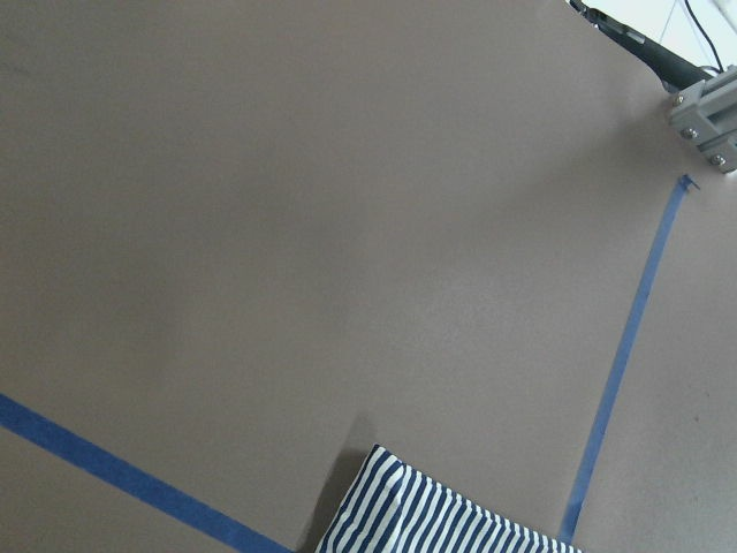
**Question:** Say how far the shirt located at x=437, y=520 is from the spot at pixel x=174, y=410. (in millimeters) A rough figure will do.
**Answer:** 135 millimeters

**Question:** Say how far the spot at pixel x=668, y=69 is from the spot at pixel x=48, y=506. (in millimeters) A rough figure will do.
**Answer:** 566 millimeters

**Question:** Say how far the spot at pixel x=608, y=96 is from the spot at pixel x=538, y=57. (in millimeters) A rough figure will do.
**Answer:** 63 millimeters

**Question:** Say how far the spot at pixel x=325, y=90 is from the spot at pixel x=492, y=76. (in millimeters) A rough figure will do.
**Answer:** 117 millimeters

**Question:** How far does the shirt located at x=437, y=520 lie from the point of view of this shot? (in millimeters) A rough figure will do.
**Answer:** 260 millimeters

**Question:** Depth of the spot at pixel x=492, y=76 from the viewer? (in millimeters) A rough figure will do.
**Answer:** 340 millimeters

**Question:** Which object, the spot at pixel x=48, y=506 or the spot at pixel x=608, y=96, has more distance to the camera?
**Answer:** the spot at pixel x=608, y=96

